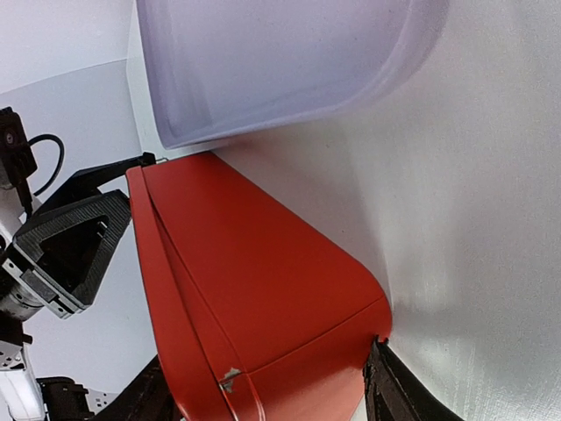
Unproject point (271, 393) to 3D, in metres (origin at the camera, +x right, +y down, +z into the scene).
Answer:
(-0.001, 0.050, 0.072)

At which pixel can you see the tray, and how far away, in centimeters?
(264,61), 11.6 centimeters

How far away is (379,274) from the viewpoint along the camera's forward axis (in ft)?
0.309

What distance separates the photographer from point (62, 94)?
56.6cm

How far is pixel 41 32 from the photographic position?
37.9 centimetres

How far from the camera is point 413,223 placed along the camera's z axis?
77 millimetres

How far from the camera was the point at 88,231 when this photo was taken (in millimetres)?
169

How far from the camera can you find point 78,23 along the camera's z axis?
0.417 meters

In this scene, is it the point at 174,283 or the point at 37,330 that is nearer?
the point at 174,283

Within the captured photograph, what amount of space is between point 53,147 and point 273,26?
70.3 cm

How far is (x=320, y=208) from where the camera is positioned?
112 millimetres

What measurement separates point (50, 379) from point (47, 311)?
28.2cm

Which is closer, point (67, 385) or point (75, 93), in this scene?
point (67, 385)

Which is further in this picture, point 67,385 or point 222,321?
point 67,385

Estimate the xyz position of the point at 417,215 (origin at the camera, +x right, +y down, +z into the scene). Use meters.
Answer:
(0.038, 0.001, 0.075)

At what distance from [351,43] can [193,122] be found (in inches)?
6.38

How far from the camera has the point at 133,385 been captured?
0.066 metres

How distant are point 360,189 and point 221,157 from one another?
114 mm

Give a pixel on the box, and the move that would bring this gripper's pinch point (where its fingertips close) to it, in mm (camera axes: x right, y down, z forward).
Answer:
(246, 281), offset (-8, -29, 5)
